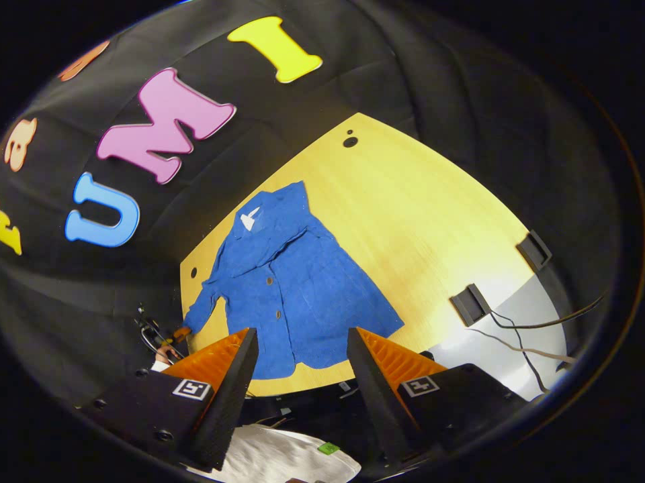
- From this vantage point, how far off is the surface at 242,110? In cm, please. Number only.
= 47.6
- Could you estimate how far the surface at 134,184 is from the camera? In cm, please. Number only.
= 45.4
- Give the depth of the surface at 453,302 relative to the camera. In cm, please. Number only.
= 33.7
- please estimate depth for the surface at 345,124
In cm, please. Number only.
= 70.2
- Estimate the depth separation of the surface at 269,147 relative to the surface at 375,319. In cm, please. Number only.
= 25.7
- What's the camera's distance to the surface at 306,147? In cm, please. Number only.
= 73.3
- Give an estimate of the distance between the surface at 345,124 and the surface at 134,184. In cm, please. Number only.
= 78.2
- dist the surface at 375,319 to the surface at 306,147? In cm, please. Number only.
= 68.6
